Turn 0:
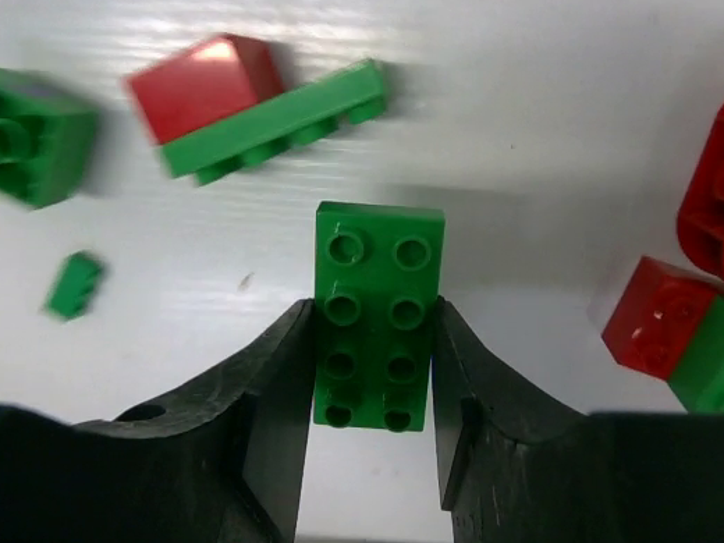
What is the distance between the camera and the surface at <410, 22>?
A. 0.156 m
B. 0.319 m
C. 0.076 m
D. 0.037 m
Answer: A
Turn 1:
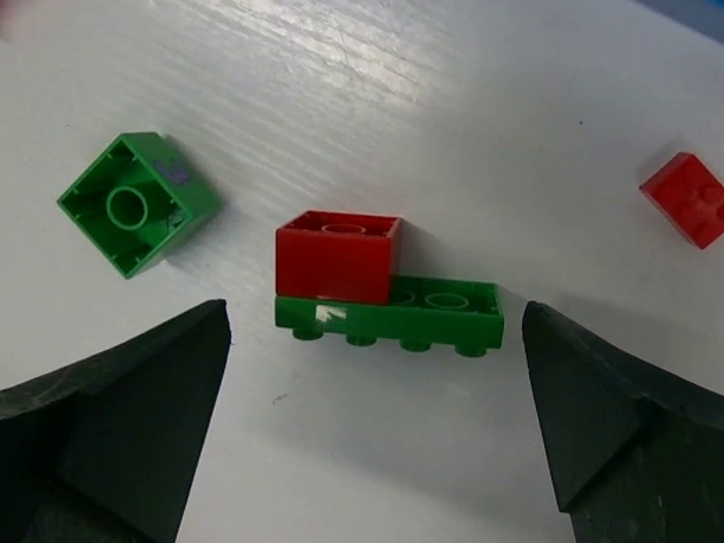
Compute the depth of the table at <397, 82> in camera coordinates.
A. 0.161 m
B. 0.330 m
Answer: A
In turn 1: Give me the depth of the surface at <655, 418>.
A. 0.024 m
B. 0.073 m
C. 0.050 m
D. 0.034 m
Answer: B
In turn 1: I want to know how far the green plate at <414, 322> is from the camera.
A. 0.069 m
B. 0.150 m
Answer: B
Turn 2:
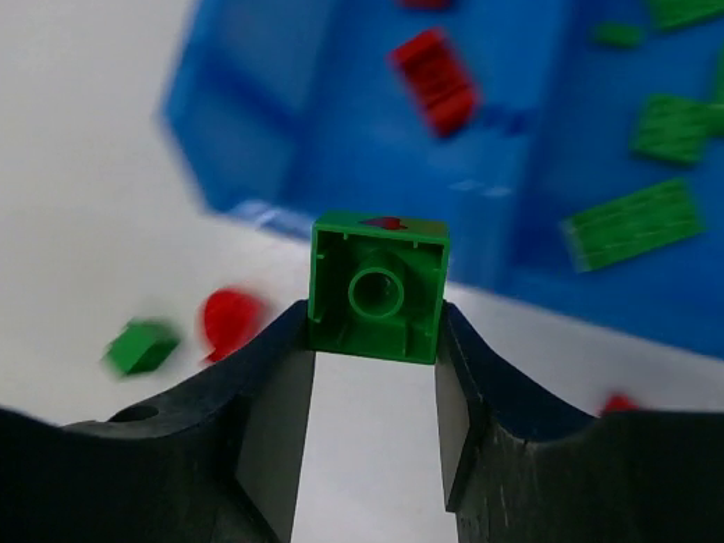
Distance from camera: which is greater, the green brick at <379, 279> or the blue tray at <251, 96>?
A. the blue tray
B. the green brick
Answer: A
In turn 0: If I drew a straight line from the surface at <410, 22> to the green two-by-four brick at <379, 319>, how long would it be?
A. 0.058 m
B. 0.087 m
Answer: B
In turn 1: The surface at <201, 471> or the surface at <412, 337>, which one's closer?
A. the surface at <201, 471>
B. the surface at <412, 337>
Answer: B
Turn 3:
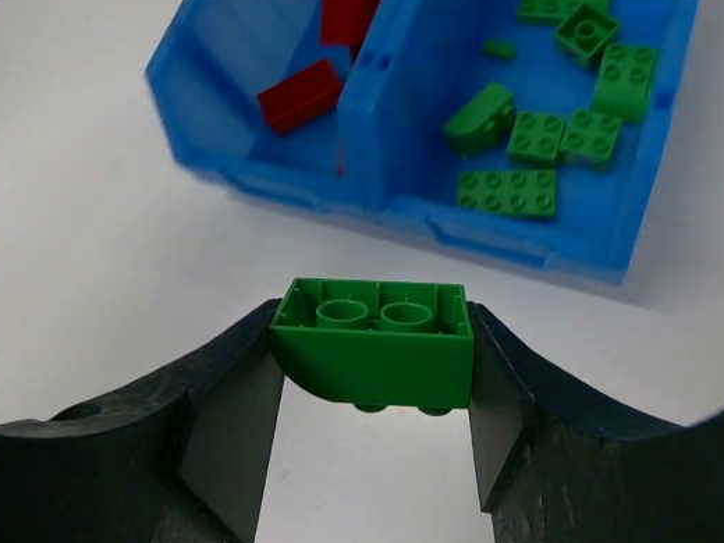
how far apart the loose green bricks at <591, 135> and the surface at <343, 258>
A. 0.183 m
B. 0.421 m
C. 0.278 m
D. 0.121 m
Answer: A
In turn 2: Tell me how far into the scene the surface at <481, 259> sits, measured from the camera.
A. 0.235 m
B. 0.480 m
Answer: A
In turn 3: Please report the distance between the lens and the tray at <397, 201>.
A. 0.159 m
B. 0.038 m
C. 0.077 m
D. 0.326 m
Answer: D
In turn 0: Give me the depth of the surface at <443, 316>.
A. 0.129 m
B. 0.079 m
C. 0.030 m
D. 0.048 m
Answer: A
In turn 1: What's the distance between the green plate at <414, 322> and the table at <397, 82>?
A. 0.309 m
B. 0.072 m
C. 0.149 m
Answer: B
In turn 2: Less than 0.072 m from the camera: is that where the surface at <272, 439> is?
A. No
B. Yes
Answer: A
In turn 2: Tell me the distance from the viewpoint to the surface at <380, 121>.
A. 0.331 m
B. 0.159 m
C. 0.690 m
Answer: A
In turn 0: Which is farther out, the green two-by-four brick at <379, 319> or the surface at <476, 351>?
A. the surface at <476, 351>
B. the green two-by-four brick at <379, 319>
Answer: B
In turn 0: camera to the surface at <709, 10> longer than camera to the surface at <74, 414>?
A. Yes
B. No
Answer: B
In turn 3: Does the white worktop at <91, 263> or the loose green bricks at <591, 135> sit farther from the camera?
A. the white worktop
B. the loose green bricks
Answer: A
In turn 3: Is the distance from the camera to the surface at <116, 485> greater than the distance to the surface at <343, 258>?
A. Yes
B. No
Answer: B
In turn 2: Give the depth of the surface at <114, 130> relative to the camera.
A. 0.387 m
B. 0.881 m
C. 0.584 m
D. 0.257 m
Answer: A
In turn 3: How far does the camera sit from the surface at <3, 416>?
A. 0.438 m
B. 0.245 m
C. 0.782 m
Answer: A
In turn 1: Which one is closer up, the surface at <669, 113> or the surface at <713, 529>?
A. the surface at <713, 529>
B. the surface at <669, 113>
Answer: A
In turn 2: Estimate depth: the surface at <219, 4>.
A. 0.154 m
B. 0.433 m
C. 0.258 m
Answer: C
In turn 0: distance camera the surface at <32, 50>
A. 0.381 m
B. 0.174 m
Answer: B
